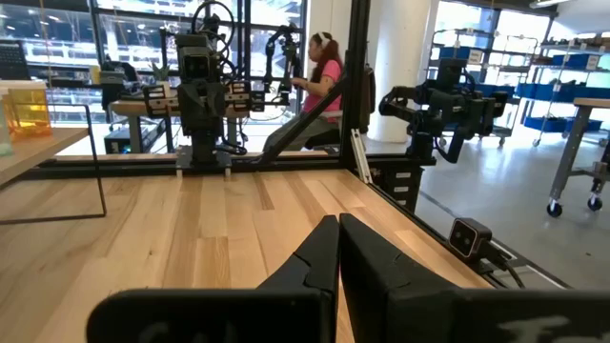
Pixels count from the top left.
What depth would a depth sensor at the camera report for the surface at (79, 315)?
0.3 m.
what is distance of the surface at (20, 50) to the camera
3.1 m.
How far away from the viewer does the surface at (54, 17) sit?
3.3 m.
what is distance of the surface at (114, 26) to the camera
3.4 m.
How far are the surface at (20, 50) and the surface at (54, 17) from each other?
0.5 m.
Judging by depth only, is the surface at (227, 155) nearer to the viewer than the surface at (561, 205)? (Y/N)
Y.
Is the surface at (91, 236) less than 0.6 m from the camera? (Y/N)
Y.
